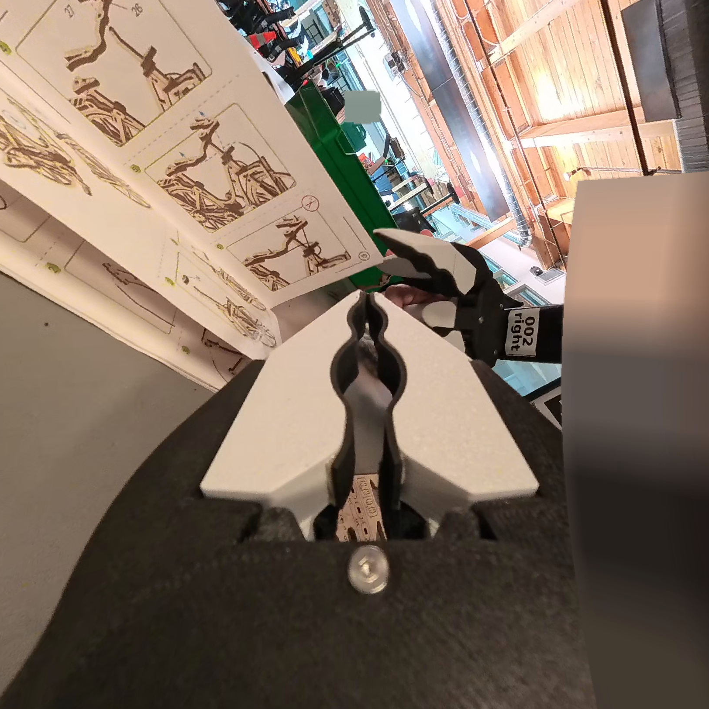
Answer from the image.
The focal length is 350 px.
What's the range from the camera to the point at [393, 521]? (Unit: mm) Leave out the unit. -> 242
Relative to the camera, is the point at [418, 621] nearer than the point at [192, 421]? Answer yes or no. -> Yes.
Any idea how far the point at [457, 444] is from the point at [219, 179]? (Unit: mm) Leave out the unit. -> 165
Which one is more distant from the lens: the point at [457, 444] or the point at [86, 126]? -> point at [86, 126]
